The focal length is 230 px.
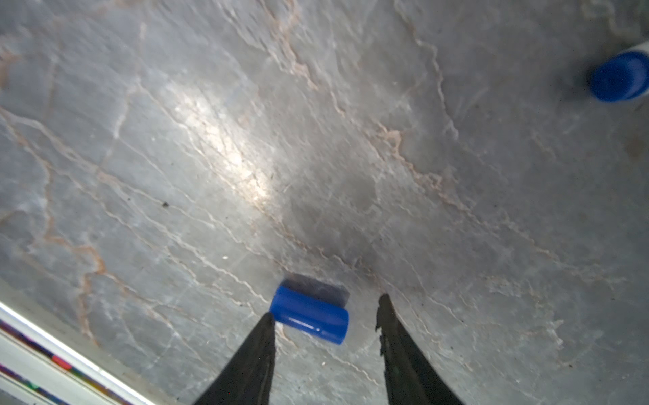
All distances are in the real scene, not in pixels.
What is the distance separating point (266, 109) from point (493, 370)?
0.170m

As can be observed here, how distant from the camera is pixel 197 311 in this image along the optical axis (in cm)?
10.9

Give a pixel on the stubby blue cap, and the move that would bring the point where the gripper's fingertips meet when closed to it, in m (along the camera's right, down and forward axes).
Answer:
(308, 314), offset (-0.007, -0.003, 0.003)

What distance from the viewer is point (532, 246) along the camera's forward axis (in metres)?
0.099

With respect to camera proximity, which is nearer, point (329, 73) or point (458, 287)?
point (329, 73)

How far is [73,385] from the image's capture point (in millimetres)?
126

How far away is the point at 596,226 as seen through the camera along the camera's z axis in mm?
97

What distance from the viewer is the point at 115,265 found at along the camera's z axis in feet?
0.328

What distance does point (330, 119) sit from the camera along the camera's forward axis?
0.265ft

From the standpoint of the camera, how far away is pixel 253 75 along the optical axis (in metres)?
0.076

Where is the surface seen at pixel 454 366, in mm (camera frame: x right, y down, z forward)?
(68, 88, 124)

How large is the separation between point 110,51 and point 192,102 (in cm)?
2.8

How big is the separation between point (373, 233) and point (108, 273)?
11.8cm

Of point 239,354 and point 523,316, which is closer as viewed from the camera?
point 239,354

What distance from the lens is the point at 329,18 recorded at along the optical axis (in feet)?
0.232

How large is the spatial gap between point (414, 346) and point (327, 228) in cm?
4.8

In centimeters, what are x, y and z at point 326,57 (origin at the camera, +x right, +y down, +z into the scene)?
(-0.1, -4.2, 7.4)
